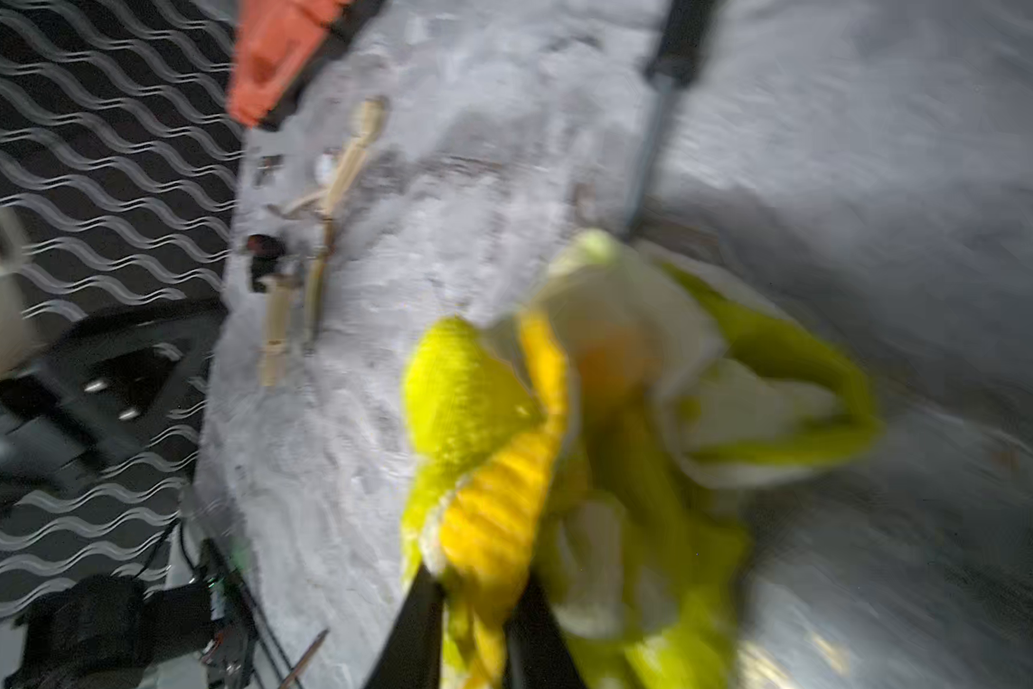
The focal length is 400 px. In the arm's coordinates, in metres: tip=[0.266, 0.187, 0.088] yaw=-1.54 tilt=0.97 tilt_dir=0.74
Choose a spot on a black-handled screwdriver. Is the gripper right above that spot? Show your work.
Black-handled screwdriver: at (670, 69)
Where the gripper would land: (625, 520)
Error right in the image ≈ 0.038 m
Error up in the image ≈ 0.157 m
Image right, in the arm's axes = (cos(yaw), sin(yaw)) = (cos(-1.54), sin(-1.54)) = (0.031, -1.000)
Image up, in the arm's axes = (-sin(yaw), cos(yaw)) = (1.000, 0.031)
Move = error right × image right + error up × image up = 0.038 × (0.031, -1.000) + 0.157 × (1.000, 0.031) = (0.158, -0.033) m
Goal = tip + move = (0.266, 0.187) + (0.158, -0.033) = (0.424, 0.154) m
Length of the move = √(0.158² + (-0.033)²) = 0.161 m
Lined up (within 0.02 m)? 0.161 ≥ 0.02, so no
